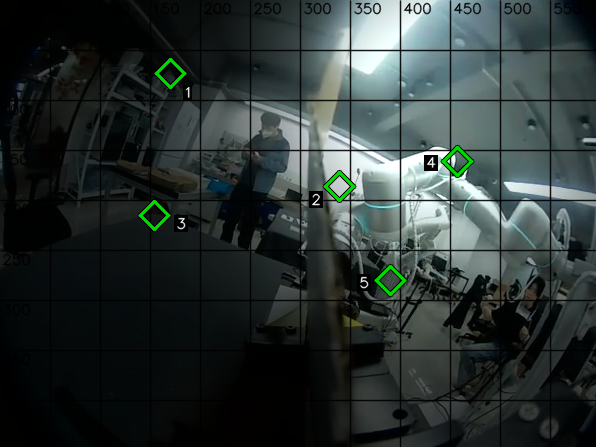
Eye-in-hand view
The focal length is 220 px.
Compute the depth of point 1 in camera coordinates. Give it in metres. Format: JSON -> {"result_m": 2.31}
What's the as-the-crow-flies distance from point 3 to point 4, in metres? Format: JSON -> {"result_m": 5.48}
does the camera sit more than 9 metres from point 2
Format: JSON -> {"result": false}
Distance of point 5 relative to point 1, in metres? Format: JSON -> {"result_m": 4.16}
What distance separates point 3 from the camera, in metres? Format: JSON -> {"result_m": 0.64}
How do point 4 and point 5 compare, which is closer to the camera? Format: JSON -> {"result": "point 5"}
